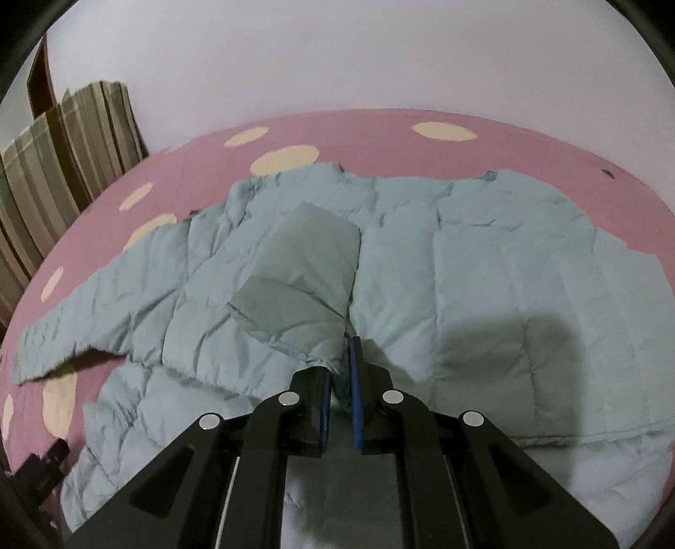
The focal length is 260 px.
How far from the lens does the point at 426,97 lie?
436mm

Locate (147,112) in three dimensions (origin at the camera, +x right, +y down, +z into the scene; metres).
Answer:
(-0.726, -0.660, 0.609)

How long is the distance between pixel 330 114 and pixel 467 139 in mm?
310

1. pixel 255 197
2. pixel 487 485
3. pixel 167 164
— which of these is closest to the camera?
pixel 487 485

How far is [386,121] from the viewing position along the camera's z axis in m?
0.418

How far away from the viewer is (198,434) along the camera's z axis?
5.7 cm

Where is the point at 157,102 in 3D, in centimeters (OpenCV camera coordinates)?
(-64.7, -65.6, 57.4)

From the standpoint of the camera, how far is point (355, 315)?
13.9cm

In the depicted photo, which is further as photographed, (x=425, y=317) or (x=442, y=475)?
(x=425, y=317)

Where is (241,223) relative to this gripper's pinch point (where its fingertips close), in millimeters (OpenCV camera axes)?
(-90, -94, 89)

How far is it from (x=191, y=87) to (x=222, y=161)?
456 millimetres

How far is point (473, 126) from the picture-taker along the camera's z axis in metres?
0.380

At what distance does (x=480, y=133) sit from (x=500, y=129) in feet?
0.265

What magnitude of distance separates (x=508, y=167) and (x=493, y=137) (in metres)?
0.129

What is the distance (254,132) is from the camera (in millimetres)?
504

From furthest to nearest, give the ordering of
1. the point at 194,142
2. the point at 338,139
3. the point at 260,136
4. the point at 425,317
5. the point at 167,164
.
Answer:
the point at 194,142 > the point at 167,164 > the point at 260,136 > the point at 338,139 > the point at 425,317

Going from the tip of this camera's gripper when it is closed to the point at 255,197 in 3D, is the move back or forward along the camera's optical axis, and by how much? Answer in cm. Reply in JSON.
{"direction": "forward", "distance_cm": 11.1}

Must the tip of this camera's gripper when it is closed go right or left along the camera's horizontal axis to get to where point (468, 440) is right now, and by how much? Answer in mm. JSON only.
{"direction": "right", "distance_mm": 33}

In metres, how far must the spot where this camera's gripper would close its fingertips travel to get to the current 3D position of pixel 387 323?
0.030

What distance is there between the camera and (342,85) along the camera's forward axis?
46.9 centimetres

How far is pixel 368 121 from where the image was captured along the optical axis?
42.6 cm

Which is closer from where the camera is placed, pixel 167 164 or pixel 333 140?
pixel 333 140

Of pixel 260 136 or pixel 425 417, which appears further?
pixel 260 136

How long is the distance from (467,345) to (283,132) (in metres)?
0.513

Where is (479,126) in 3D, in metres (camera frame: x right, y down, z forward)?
(0.269, -0.312, 0.382)

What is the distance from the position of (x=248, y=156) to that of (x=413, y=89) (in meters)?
0.380

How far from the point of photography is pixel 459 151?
1.031 feet
